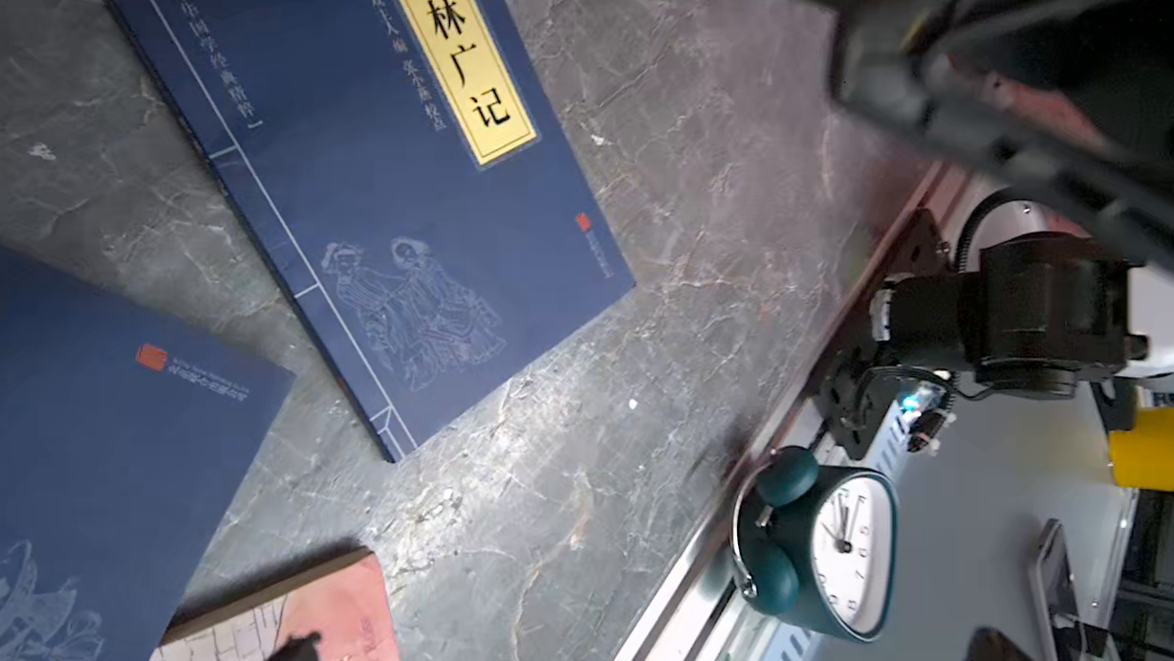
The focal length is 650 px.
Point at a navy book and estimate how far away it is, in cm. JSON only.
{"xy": [309, 5], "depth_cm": 23.2}
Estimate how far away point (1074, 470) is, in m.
0.703
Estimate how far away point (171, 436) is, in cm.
19.1
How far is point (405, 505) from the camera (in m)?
0.255
